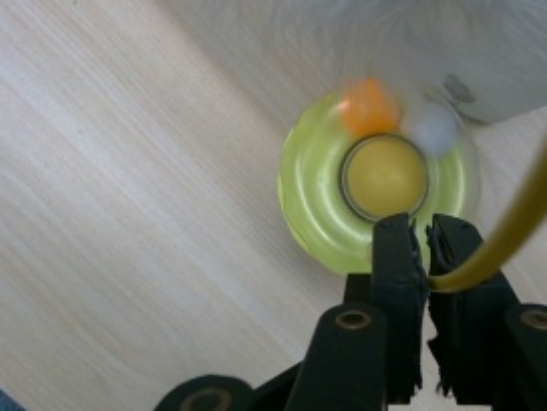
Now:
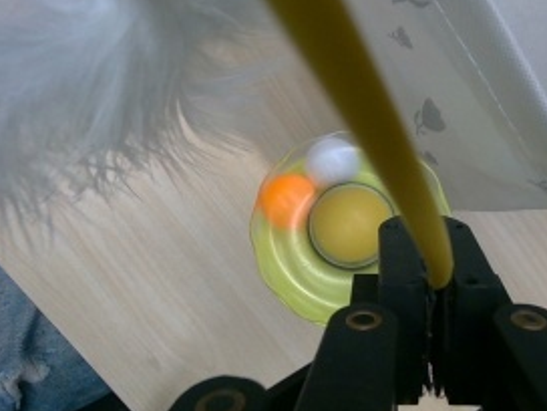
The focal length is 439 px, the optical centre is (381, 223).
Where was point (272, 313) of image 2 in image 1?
[258, 296]
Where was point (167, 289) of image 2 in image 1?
[103, 276]
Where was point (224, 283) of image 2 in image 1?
[183, 260]
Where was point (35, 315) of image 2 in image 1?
out of view
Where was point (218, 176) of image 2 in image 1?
[153, 104]
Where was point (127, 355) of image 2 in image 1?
[60, 375]
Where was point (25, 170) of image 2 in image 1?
out of view
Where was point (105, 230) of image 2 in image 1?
out of view
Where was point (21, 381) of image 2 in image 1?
out of view
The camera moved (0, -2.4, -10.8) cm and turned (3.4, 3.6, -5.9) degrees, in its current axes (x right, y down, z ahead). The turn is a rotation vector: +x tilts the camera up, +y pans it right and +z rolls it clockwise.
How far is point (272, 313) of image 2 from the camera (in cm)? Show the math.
Match in image 1: (258, 296)
Lens distortion: small
Corrected for the turn = (258, 296) rotated by (-3.4, -3.6, 5.9) degrees = (218, 310)
Parallax in x = 218 - 272 = -54 px
Pixels from centre = 218 - 381 = -163 px
Depth = (focal length * move right - pixels from centre * move ahead) / parallax = (439 * 0 - (-163) * (-10.8)) / (-54) = (0 - 1760.4) / (-54) = -1760.4 / (-54) = 32.6 cm
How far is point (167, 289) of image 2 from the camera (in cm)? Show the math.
Match in image 1: (103, 276)
Lens distortion: small
Corrected for the turn = (103, 276) rotated by (-3.4, -3.6, 5.9) degrees = (55, 274)
Parallax in x = 55 - 167 = -112 px
Pixels from centre = 55 - 381 = -326 px
Depth = (focal length * move right - pixels from centre * move ahead) / parallax = (439 * 0 - (-326) * (-10.8)) / (-112) = (0 - 3520.8) / (-112) = -3520.8 / (-112) = 31.4 cm
